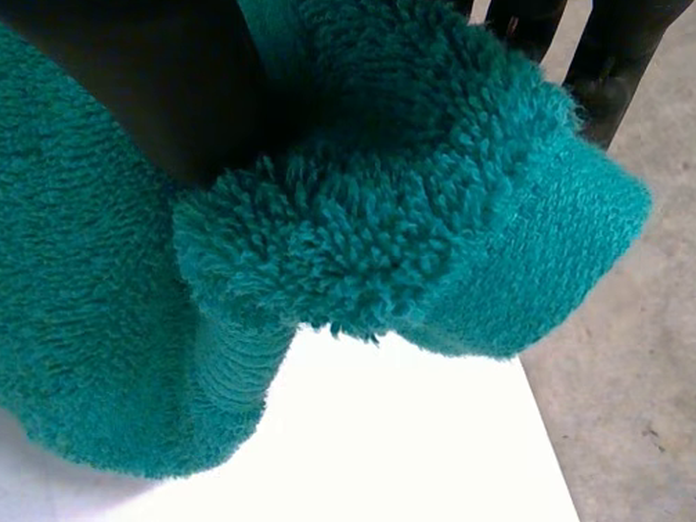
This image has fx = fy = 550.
Query: I'd like to know which is nearer the camera: the point at x=664, y=387 or the point at x=25, y=514. Tell me briefly.
Result: The point at x=25, y=514 is closest.
Query: Give the 3D distance separating the point at x=606, y=367 and the point at x=610, y=290. Report lengths in inches. Tell me briefly.
Result: Close to 3 in.
Query: At what distance from the camera does the point at x=610, y=290 appear, in inches? Tell me briefly.
Result: 23 in, roughly.
Query: From the camera's point of view, which is nearer: the point at x=666, y=355 or the point at x=242, y=518? Tell me briefly.
Result: Going with the point at x=242, y=518.
Query: how far away is the point at x=685, y=323 from the camera in this shot
Report lengths in inches. Tell me briefly.
Result: 22 in.
